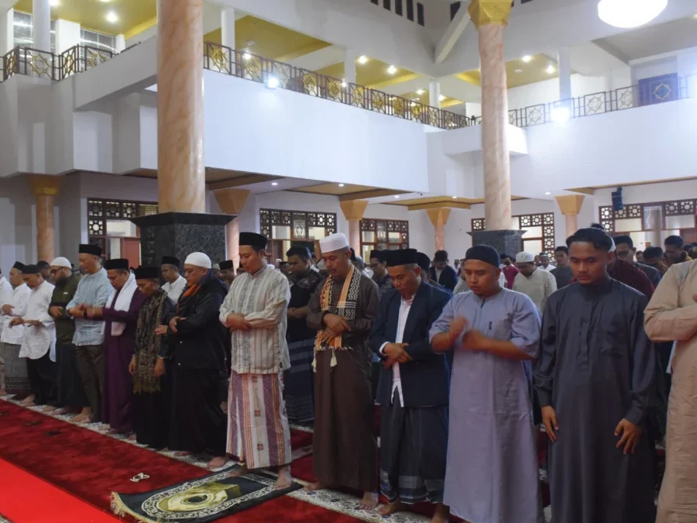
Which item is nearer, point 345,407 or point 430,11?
point 345,407

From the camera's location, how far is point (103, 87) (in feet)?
27.9

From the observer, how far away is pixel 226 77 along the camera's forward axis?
8.85 metres

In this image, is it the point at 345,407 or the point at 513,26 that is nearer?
the point at 345,407

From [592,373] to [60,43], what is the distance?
12237 mm

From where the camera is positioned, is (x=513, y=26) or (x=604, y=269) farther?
(x=513, y=26)

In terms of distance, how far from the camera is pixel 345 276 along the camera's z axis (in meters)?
3.20

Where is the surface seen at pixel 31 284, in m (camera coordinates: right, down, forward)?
(-2.69, 0.20, 5.23)

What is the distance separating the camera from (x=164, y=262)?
4410 millimetres

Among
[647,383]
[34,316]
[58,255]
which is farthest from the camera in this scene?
[58,255]

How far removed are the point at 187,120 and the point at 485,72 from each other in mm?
6150

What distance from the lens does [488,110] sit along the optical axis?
34.4 ft

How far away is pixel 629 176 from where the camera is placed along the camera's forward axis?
12.0m

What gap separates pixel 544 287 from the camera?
5576 mm

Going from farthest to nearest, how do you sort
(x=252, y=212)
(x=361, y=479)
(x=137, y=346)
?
(x=252, y=212) > (x=137, y=346) > (x=361, y=479)

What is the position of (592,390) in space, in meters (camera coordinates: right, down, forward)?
(0.86, 0.45, 2.30)

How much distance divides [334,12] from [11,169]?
700 centimetres

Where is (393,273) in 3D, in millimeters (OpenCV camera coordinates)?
(199, 56, 2886)

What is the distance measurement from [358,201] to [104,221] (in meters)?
5.54

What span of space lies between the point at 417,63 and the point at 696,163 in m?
6.34

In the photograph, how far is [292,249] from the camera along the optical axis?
496 cm

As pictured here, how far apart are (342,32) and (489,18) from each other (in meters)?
3.58

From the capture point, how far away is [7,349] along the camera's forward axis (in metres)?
5.53
